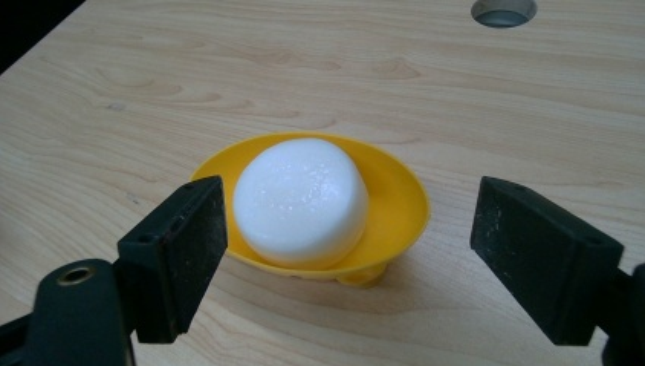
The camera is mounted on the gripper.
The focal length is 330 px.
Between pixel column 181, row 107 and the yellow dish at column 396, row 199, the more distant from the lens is pixel column 181, row 107.
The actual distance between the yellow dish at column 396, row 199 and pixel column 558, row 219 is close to 9.5 centimeters.
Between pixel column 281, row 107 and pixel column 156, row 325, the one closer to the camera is pixel column 156, row 325.
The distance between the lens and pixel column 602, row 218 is 18.0 centimeters.
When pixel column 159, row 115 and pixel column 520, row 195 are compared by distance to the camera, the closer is pixel column 520, row 195.
